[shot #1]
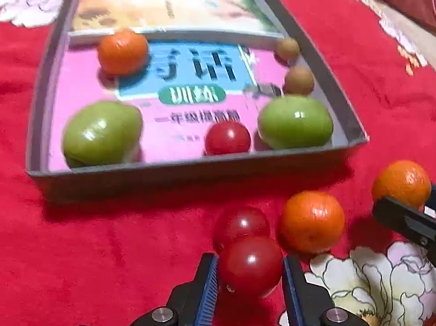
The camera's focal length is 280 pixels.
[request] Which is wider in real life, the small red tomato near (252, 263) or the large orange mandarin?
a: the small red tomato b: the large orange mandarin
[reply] b
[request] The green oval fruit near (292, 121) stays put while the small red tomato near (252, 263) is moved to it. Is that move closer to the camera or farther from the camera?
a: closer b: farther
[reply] b
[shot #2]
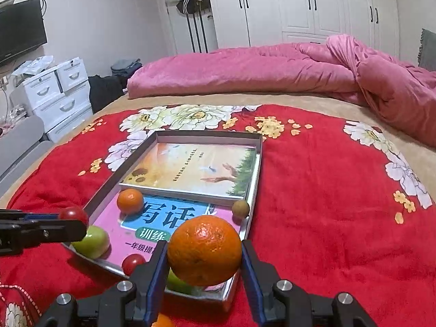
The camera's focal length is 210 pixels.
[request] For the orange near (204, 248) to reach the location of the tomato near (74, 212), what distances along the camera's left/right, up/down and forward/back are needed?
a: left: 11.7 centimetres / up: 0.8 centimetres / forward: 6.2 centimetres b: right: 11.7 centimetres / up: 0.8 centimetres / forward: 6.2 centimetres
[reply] a
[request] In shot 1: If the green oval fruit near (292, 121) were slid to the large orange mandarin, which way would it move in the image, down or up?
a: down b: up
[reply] a
